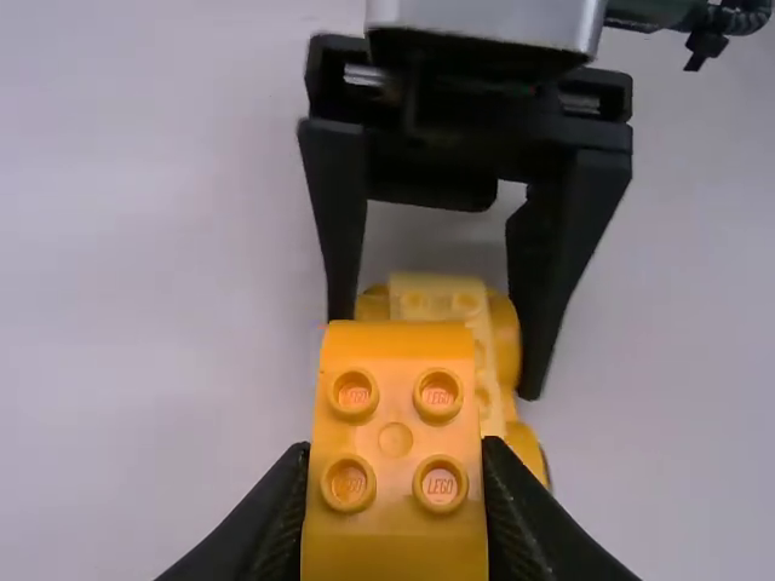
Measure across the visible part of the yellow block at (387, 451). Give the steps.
Actual size ≈ 3.0 cm
Edge pixels: (311, 451), (480, 451)
Size in pixels = 480 − 311 = 169 px
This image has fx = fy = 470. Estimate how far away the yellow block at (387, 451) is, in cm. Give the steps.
Depth = focal length × actual size ÷ size in pixels = 470 × 3.0 ÷ 169 = 8.3 cm
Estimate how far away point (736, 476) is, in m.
0.161
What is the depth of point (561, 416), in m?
0.173
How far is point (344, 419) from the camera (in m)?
0.088
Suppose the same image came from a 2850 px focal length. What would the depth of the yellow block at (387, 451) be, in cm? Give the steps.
Depth = focal length × actual size ÷ size in pixels = 2850 × 3.0 ÷ 169 = 50.6 cm
